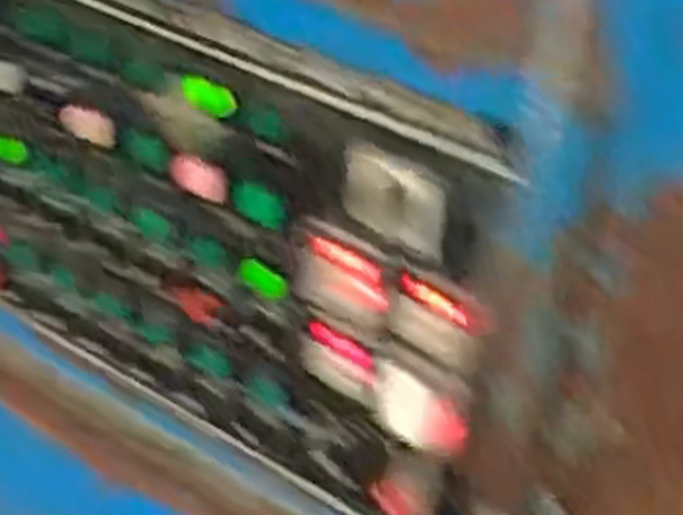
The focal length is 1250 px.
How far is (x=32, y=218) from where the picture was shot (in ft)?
3.211

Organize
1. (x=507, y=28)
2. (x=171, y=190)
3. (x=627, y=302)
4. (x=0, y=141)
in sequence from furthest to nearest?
(x=0, y=141), (x=171, y=190), (x=627, y=302), (x=507, y=28)

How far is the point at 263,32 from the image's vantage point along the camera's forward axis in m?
0.739

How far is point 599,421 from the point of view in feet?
2.315

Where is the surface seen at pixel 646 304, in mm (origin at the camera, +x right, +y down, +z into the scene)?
(166, 26, 682)

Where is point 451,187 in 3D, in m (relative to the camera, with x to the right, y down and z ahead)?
(0.062, -0.040, 0.709)

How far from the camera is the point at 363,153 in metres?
0.736

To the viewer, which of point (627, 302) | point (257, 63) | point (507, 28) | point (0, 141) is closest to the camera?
point (507, 28)

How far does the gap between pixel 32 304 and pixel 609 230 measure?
54.8 centimetres

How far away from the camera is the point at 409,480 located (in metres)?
0.827

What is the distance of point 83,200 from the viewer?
0.924 meters

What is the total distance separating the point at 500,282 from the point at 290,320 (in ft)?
0.593

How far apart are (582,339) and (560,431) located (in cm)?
5.9

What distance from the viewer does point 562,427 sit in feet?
2.345

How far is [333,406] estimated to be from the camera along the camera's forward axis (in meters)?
0.860

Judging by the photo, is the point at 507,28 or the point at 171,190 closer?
the point at 507,28

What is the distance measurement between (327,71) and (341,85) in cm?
1.1

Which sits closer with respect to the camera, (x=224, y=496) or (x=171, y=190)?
(x=171, y=190)

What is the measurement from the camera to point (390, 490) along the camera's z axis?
84.2cm

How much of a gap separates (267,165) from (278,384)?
0.180m

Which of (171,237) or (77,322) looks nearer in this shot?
(171,237)

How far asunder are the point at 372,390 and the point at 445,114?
219mm

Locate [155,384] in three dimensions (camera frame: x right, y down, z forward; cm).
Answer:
(-14.8, 10.1, 99.3)
